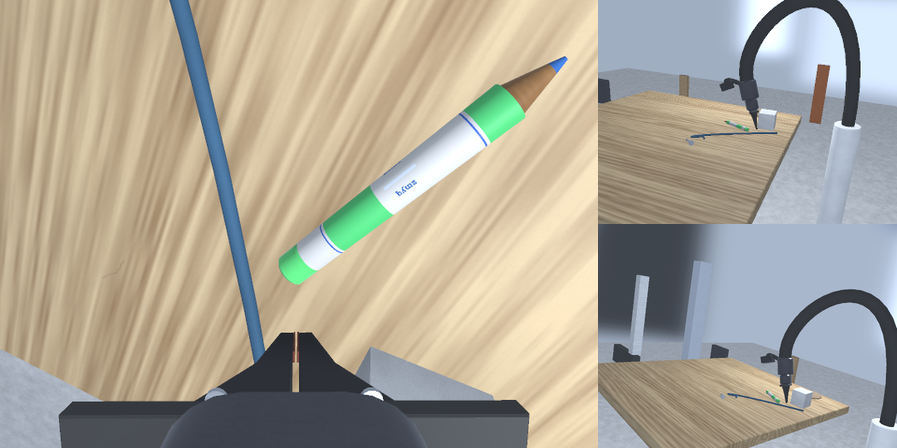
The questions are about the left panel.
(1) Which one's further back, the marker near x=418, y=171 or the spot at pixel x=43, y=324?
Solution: spot at pixel x=43, y=324
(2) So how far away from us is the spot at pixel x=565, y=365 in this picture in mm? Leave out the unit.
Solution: 135
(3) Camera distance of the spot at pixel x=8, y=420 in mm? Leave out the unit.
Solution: 1680
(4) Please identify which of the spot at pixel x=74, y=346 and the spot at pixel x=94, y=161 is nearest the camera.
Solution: spot at pixel x=94, y=161
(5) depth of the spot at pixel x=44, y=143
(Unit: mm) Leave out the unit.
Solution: 143
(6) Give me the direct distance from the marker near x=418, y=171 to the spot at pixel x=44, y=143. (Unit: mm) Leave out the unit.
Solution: 142
